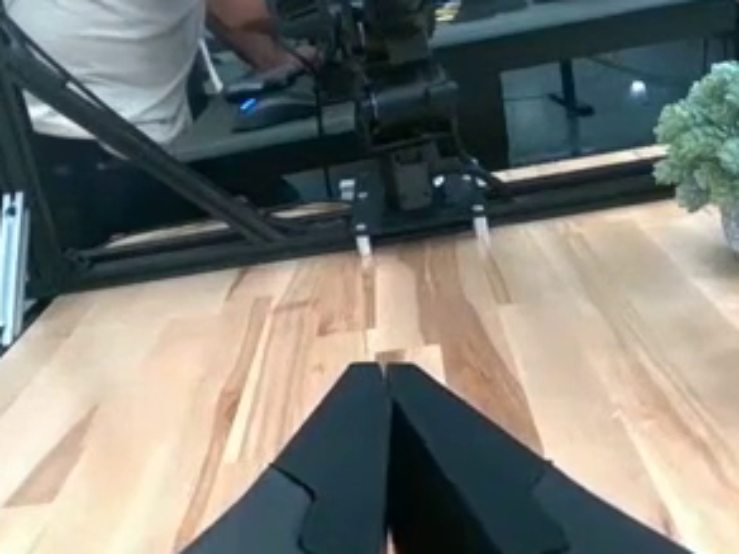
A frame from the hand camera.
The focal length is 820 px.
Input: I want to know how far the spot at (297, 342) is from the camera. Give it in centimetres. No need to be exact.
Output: Approximately 59 centimetres.
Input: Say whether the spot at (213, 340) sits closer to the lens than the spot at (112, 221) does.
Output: Yes.
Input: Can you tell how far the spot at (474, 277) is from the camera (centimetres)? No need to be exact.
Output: Approximately 65 centimetres.
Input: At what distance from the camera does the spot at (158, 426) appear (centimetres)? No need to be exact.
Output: Approximately 51 centimetres.
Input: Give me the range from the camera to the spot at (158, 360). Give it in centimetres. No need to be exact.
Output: Approximately 60 centimetres.
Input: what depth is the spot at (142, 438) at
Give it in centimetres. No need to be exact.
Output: Approximately 49 centimetres.
